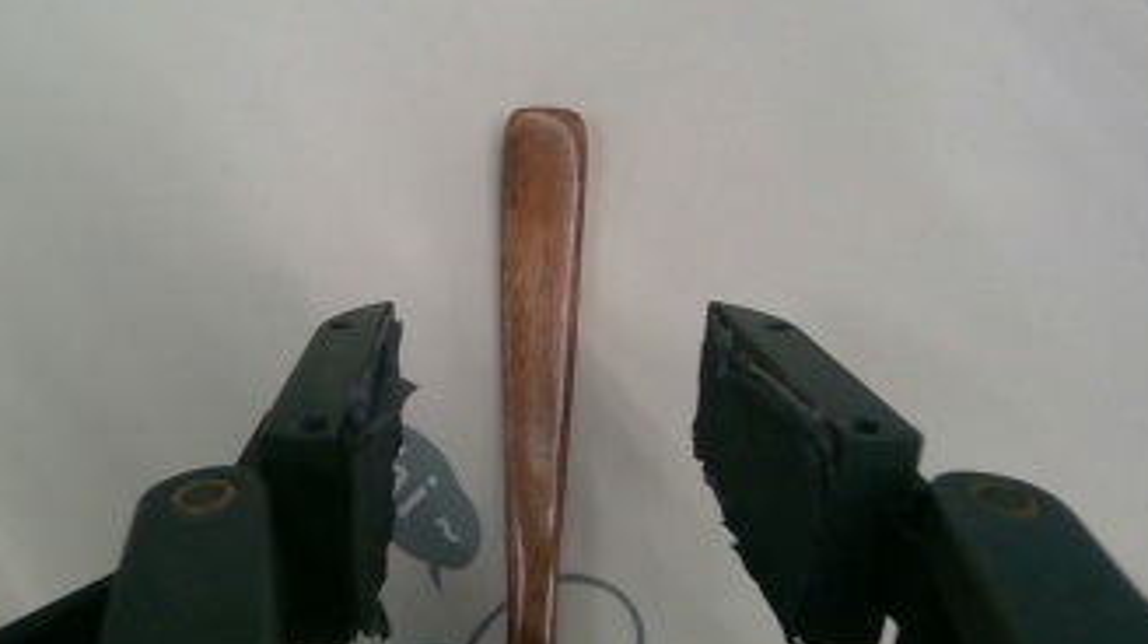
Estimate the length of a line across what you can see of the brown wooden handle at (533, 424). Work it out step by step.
True size ≈ 1.2 cm
Edges: (504, 424), (567, 426)
Size in the image = √((567 - 504)² + (426 - 424)²) = 63 px
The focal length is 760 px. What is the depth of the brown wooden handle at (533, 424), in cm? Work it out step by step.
Distance = focal length × true size / size in the image = 760 × 1.2 / 63 = 14.5 cm
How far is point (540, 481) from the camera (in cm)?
14.5
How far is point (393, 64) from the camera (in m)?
0.157
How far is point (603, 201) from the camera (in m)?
0.151
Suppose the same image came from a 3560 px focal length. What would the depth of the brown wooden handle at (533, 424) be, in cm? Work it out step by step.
Distance = focal length × true size / size in the image = 3560 × 1.2 / 63 = 67.8 cm
